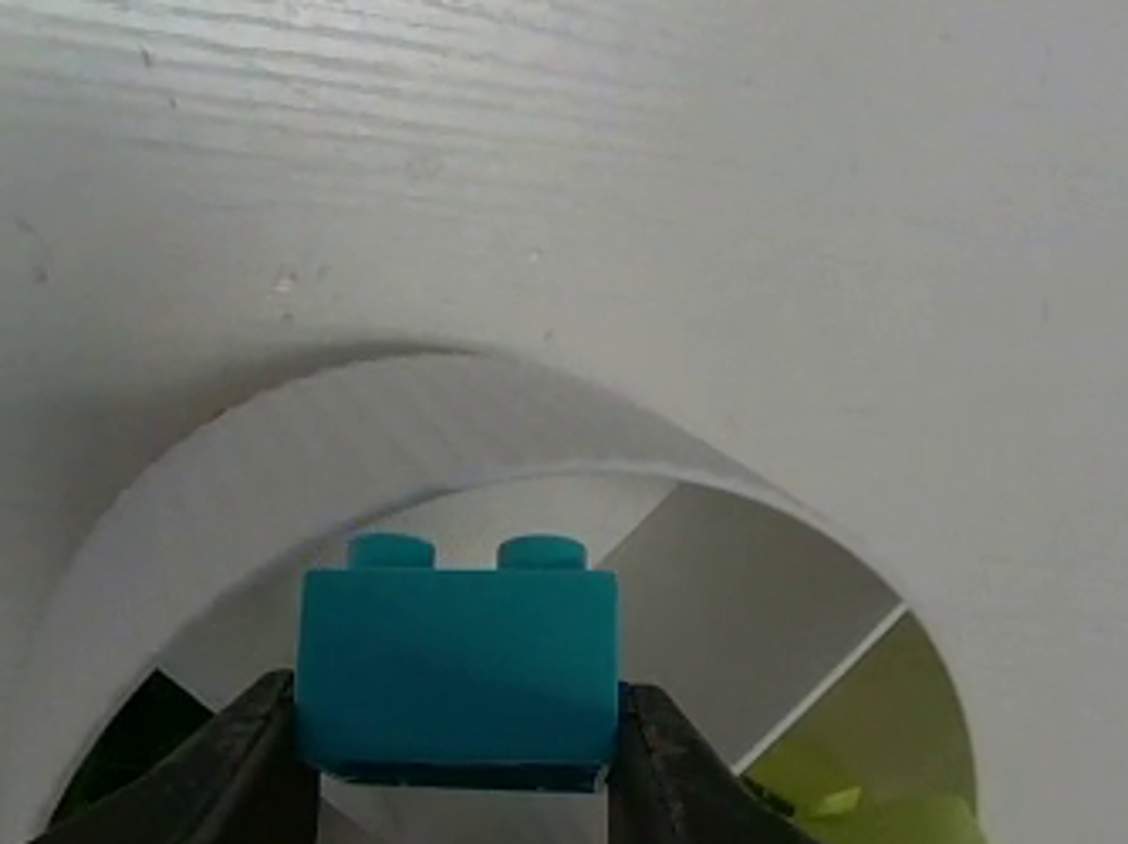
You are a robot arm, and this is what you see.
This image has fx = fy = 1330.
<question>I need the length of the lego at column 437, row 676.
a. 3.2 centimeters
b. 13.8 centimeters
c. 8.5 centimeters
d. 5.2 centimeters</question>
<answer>a.</answer>
